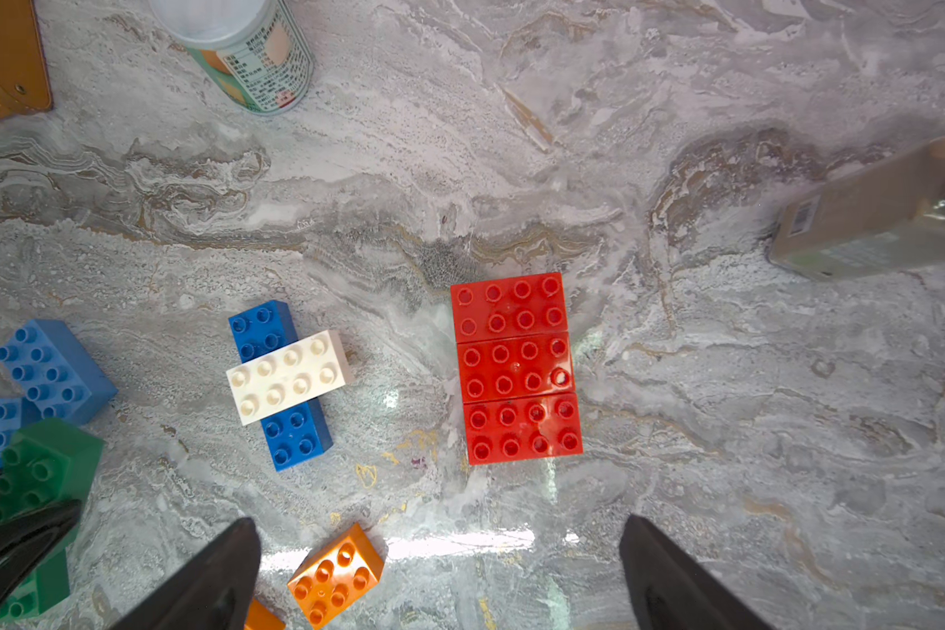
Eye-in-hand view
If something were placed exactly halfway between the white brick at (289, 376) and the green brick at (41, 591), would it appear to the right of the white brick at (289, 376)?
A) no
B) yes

A

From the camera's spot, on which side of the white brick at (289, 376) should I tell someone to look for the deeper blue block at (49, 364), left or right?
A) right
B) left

B

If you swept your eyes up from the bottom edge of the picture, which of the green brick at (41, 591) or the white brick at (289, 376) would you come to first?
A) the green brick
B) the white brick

A

